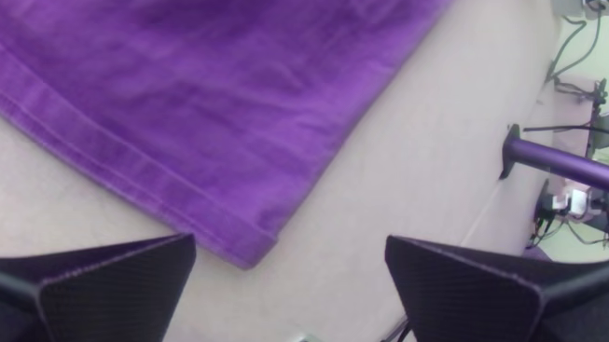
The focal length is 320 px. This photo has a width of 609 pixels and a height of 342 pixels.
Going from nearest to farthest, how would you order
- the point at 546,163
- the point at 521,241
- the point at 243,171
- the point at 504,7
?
the point at 243,171 → the point at 504,7 → the point at 546,163 → the point at 521,241

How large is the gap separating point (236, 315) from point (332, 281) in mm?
66

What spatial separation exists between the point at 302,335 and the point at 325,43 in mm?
180

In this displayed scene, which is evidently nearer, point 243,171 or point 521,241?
point 243,171

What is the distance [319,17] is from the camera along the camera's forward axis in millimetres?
134

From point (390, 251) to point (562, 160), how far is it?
29.2 centimetres

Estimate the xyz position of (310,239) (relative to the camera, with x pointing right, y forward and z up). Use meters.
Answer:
(0.003, 0.174, -0.037)

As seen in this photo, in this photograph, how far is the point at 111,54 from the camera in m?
0.094

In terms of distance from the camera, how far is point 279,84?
13.7 centimetres

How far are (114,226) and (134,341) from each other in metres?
0.062

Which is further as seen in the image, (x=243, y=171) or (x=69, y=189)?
(x=243, y=171)

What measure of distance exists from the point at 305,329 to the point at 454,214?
0.558ft

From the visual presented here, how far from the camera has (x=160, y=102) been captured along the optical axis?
11.1cm

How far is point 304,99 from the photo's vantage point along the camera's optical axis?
0.482 feet

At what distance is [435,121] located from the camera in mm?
214

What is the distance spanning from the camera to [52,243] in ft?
0.319

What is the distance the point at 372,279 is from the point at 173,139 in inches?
6.75

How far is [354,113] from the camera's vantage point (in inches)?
6.58

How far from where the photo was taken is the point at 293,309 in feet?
0.606

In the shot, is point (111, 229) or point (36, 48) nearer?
point (36, 48)

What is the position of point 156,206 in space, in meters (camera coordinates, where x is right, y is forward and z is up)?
(-0.059, 0.119, -0.015)

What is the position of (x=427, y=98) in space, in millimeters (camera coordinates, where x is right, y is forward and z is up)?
(83, 201, 48)

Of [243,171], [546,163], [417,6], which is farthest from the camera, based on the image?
[546,163]
